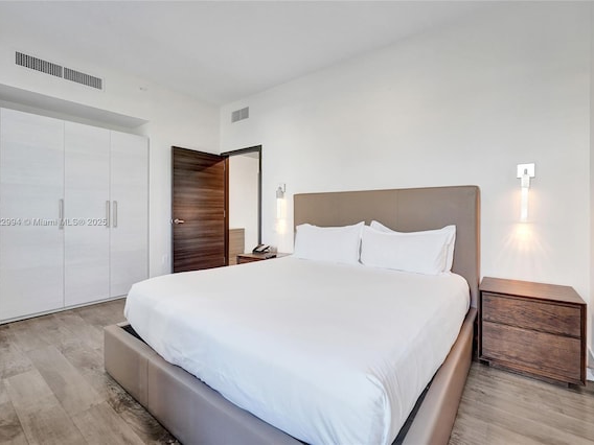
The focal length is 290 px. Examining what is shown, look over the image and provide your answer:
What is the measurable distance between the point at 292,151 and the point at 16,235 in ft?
10.3

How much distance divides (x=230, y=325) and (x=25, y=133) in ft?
11.3

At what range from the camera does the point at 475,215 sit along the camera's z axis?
2442 millimetres

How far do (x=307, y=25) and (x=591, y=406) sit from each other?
11.6 feet

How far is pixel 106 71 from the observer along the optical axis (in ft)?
12.2

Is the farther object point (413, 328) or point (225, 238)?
point (225, 238)

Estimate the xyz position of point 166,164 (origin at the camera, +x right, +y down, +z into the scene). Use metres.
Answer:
(-1.89, -0.85, 4.38)

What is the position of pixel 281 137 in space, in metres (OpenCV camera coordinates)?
(-0.20, -1.16, 4.03)

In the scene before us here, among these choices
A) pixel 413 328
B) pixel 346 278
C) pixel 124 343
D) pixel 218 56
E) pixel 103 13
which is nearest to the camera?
pixel 413 328

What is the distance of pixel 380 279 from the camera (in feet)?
7.13

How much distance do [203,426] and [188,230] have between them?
361cm

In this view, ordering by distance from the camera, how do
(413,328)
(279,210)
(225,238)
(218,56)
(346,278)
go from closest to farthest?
(413,328), (346,278), (218,56), (279,210), (225,238)

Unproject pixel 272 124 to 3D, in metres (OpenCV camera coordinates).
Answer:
(-0.34, -1.37, 4.14)

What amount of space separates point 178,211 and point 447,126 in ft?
12.0

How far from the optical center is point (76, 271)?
3.58 m

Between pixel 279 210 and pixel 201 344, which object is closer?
pixel 201 344

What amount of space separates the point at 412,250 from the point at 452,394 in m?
1.25

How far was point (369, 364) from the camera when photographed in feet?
3.11

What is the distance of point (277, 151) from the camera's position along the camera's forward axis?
408 cm

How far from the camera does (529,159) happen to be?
7.46 feet

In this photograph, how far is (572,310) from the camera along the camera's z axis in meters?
1.78

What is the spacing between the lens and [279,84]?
4.03m

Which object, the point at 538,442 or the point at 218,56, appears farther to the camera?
the point at 218,56
